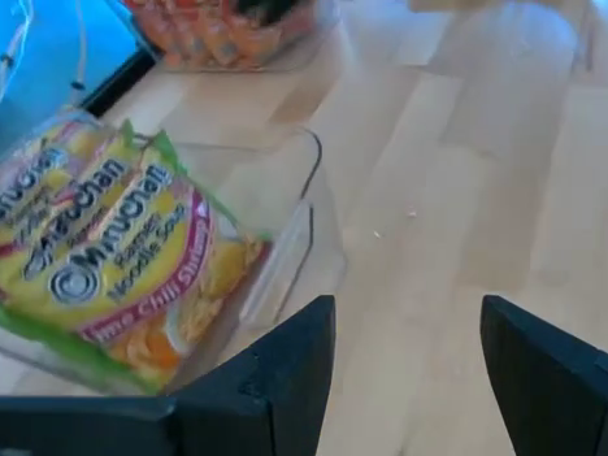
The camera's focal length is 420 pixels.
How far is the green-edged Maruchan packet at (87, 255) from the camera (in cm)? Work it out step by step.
Physical size ~ 13.8 cm
Opposite edges: (25, 337), (171, 146)
Size in pixels = sqrt((171 - 25)**2 + (337 - 146)**2) = 240 px
Distance = focal length * physical size / size in pixels = 420 * 13.8 / 240 = 24.1 cm
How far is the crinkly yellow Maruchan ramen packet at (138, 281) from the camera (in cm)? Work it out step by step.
Physical size ~ 11.3 cm
Opposite edges: (80, 337), (218, 205)
Size in pixels = sqrt((218 - 80)**2 + (337 - 205)**2) = 191 px
Distance = focal length * physical size / size in pixels = 420 * 11.3 / 191 = 24.8 cm
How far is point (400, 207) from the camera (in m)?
0.345
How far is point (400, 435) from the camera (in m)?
0.245
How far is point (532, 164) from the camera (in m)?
0.344
